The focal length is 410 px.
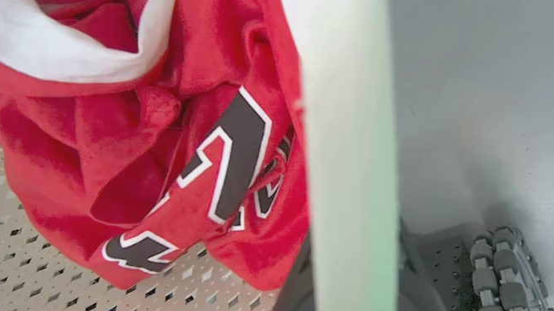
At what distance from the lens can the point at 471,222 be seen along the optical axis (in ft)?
1.39

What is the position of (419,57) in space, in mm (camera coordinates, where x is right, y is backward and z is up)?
(139, -395, 98)

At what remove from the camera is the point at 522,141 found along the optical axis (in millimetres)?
378

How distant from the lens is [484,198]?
410 millimetres

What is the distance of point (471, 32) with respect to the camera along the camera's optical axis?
1.220ft

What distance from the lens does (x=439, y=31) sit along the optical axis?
1.254 ft

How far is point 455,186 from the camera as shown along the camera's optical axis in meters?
0.42

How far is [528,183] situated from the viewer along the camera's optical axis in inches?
15.22

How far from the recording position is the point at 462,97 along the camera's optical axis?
0.39 metres

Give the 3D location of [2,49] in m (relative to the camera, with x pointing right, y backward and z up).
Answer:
(-0.114, -0.194, 0.044)

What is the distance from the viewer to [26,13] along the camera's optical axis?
19.6cm

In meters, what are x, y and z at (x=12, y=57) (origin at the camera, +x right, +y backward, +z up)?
(-0.111, -0.195, 0.041)

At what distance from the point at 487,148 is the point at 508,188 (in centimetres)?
4.9
